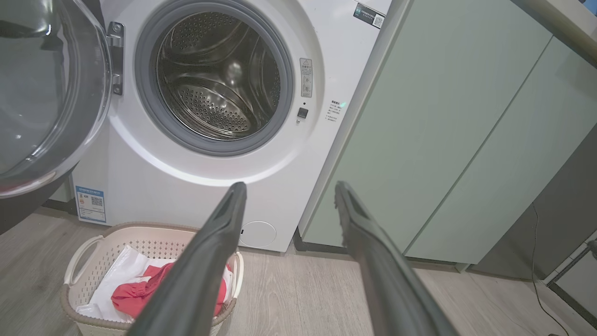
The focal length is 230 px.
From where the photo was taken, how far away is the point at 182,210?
62.4cm

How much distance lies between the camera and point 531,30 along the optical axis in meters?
0.521

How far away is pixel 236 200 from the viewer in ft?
0.316

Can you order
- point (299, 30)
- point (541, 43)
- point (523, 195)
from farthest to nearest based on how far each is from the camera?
point (523, 195)
point (541, 43)
point (299, 30)

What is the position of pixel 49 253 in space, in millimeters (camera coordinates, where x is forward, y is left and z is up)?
(531, 613, -228)

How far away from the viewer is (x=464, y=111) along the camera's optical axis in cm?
60.2

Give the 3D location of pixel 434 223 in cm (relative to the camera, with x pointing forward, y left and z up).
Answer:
(79.8, -48.4, -21.9)

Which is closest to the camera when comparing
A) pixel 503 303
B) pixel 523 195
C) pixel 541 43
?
pixel 541 43

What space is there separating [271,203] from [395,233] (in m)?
0.457

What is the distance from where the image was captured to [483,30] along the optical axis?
1.671ft

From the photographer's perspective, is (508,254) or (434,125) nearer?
(434,125)

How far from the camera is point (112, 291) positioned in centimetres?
44.9

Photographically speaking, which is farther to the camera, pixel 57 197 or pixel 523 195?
pixel 523 195

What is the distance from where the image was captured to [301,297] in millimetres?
657

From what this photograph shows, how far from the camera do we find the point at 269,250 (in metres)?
0.780

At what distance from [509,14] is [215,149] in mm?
765

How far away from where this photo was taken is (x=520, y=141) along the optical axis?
680mm

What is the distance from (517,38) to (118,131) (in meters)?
0.969

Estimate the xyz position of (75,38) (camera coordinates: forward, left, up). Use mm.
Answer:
(319, 327, 182)

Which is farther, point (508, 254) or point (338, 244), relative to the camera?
point (508, 254)

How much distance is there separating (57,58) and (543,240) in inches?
64.96

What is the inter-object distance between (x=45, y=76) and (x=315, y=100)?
1.550ft

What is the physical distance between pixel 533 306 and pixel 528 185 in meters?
0.634
